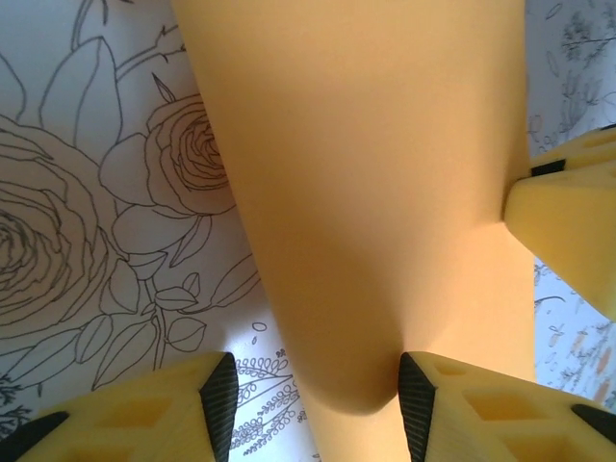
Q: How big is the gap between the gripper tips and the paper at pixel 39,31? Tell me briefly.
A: Around 88 mm to the paper at pixel 39,31.
